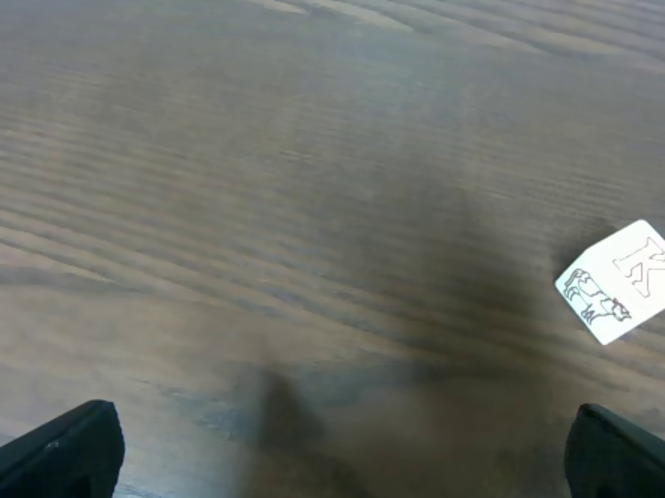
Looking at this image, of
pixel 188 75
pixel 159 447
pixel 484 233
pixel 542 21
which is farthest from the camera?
pixel 542 21

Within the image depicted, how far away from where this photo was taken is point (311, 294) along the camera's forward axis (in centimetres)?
19.6

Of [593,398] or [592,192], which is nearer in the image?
[593,398]

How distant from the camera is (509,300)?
19.6 cm

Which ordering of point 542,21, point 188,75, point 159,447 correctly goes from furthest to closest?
point 542,21
point 188,75
point 159,447

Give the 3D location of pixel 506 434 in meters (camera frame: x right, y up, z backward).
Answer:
(0.062, -0.066, -0.172)

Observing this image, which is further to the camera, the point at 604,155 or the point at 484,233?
the point at 604,155

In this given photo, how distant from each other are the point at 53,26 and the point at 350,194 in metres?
0.196

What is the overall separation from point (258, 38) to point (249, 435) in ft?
0.675

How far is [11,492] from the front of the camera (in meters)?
0.066

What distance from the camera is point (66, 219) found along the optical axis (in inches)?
8.32

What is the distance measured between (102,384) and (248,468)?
0.062m

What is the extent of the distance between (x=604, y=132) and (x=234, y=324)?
0.656 feet

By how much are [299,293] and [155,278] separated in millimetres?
59

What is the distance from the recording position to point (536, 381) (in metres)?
0.181

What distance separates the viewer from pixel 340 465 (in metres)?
0.166

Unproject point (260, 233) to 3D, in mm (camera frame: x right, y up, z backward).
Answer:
(-31, 7, -210)

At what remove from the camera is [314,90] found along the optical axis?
9.84 inches

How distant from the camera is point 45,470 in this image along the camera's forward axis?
0.073 metres

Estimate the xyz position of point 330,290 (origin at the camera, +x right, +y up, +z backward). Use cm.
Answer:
(-0.1, -1.7, -19.7)

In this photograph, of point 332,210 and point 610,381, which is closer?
point 610,381

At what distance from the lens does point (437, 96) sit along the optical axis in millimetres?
249
